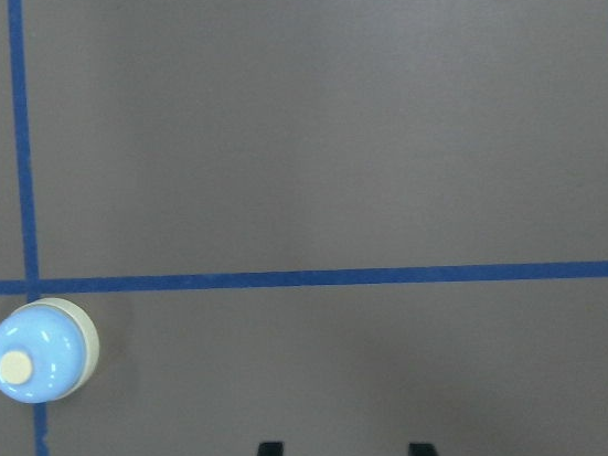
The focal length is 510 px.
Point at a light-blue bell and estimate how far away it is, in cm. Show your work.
Position in the image: (43, 350)
Edges: (24, 306), (60, 396)
Apparent span = √((60 - 24)² + (396 - 306)²) = 97 px
True span ≈ 6.1 cm
Distance = focal length × true span / apparent span = 510 × 6.1 / 97 = 32.1 cm
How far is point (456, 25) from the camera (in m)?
0.323
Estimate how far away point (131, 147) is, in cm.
34.3
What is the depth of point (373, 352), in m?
0.330
